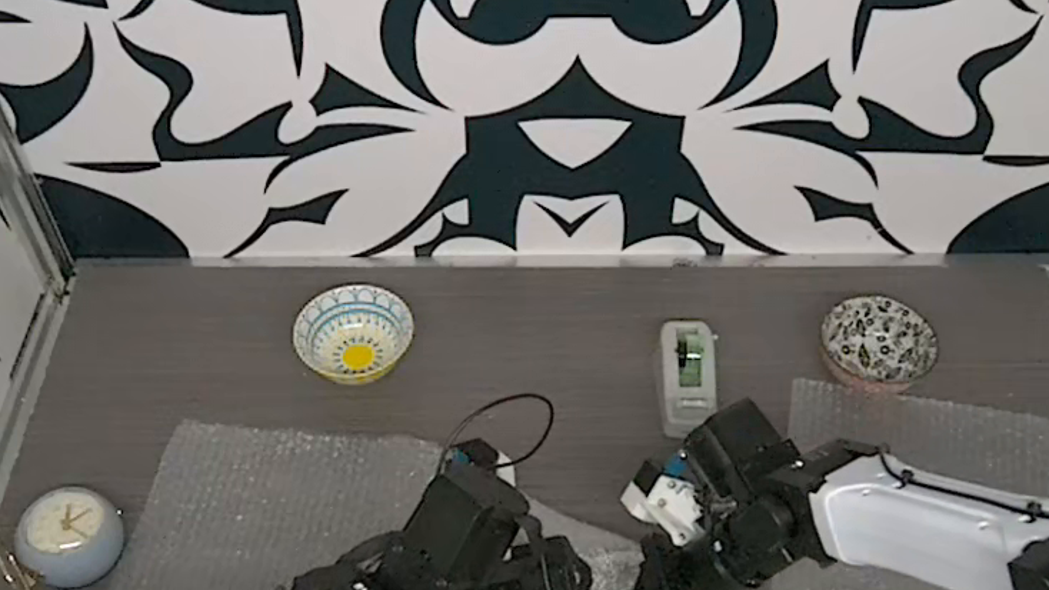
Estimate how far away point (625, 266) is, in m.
1.272
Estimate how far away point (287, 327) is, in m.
1.097
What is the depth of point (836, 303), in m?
1.127
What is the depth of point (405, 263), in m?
1.256
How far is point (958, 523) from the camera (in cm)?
60.6
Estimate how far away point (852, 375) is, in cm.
109.4
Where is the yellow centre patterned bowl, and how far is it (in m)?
(346, 333), 1.143 m
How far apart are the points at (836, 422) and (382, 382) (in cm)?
45.9
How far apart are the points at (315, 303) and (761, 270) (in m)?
0.510
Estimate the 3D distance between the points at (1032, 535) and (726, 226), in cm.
73.4
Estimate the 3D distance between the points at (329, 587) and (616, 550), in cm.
36.0
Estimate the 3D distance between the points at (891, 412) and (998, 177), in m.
0.315
